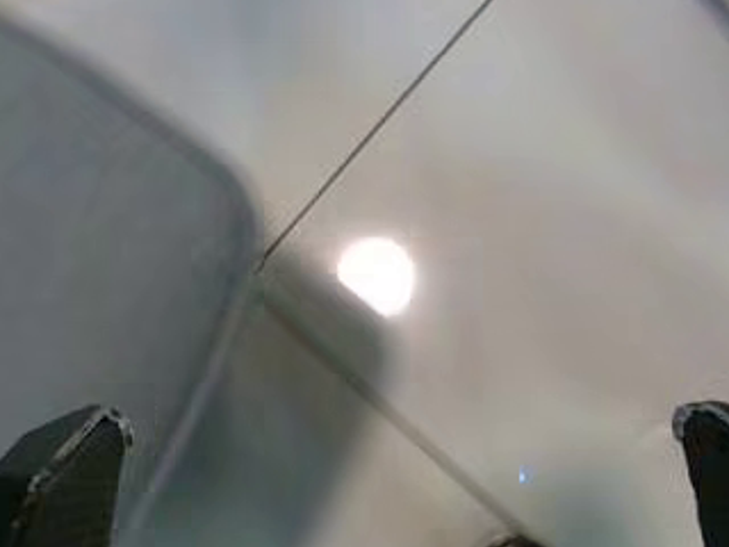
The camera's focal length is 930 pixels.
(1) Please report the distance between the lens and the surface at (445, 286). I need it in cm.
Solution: 69.1 cm
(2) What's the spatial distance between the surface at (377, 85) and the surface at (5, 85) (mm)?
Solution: 418 mm
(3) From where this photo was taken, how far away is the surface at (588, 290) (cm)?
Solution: 67.6 cm
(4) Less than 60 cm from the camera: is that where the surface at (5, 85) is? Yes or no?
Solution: Yes
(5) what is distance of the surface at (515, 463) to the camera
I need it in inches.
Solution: 25.9 in
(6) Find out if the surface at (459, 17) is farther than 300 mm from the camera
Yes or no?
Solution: Yes
